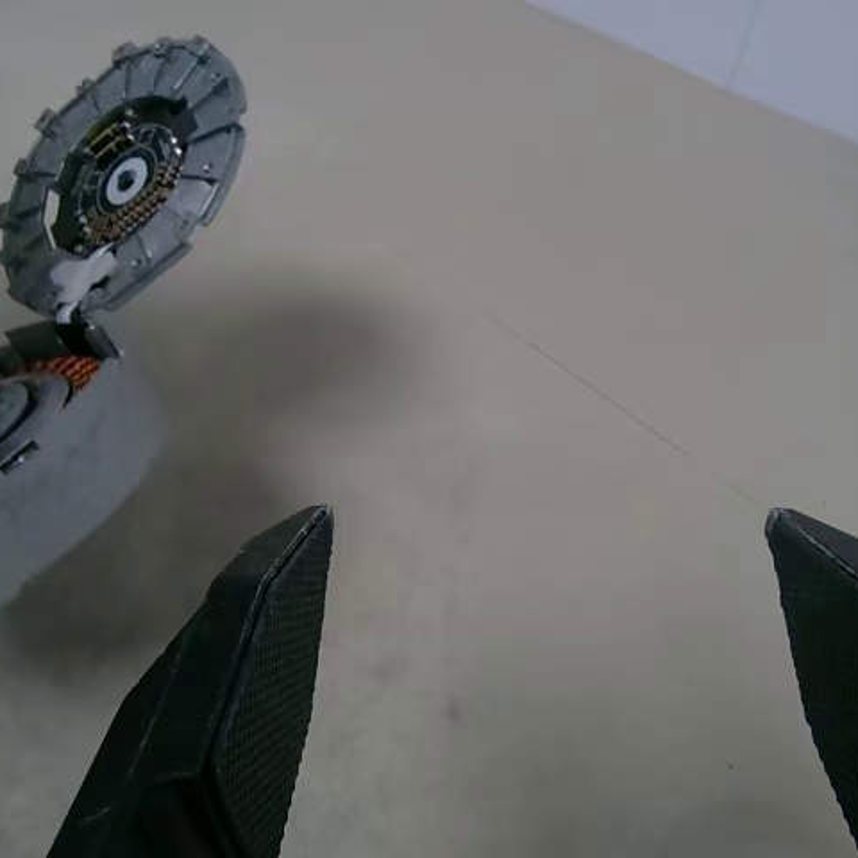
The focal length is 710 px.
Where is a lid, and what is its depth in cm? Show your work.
Position in the image: (131, 168)
Endpoints: (8, 276), (237, 76)
Span in the image = √((237 − 8)² + (276 − 76)²) = 304 px
Real span ≈ 7.2 cm
Distance = focal length × real span ÷ span in the image = 710 × 7.2 ÷ 304 = 16.8 cm
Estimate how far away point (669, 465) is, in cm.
24.5
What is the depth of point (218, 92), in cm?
16.8
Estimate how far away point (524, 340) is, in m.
0.287
